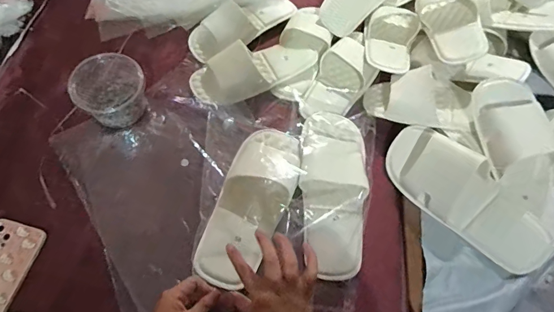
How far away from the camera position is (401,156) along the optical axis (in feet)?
2.093

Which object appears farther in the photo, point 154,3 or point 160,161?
point 154,3

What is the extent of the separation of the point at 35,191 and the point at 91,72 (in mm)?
205

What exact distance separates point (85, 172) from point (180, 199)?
0.166 m

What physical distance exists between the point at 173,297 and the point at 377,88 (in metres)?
0.488

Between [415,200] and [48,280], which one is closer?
[48,280]

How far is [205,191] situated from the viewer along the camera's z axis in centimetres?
59.4

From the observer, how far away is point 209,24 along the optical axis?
2.332ft

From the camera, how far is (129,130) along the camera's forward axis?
0.656 m

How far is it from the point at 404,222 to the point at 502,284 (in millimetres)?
159

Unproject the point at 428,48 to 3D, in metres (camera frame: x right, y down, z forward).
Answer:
(0.279, -0.199, 0.711)

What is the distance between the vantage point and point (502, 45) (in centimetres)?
73.1

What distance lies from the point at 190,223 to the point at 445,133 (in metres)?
0.437

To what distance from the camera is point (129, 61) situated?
0.640 metres

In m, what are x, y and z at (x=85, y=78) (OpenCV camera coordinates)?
(-0.304, -0.123, 0.612)

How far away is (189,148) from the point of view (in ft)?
2.120

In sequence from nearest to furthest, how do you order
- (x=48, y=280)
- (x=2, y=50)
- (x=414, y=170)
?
(x=48, y=280)
(x=414, y=170)
(x=2, y=50)

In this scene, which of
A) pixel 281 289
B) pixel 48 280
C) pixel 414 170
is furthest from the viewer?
pixel 414 170

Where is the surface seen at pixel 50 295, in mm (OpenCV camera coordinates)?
(-312, 191, 529)

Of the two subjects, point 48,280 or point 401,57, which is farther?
point 401,57

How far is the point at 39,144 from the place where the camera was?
2.064ft

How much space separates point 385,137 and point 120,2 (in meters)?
0.548

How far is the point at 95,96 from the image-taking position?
630 mm
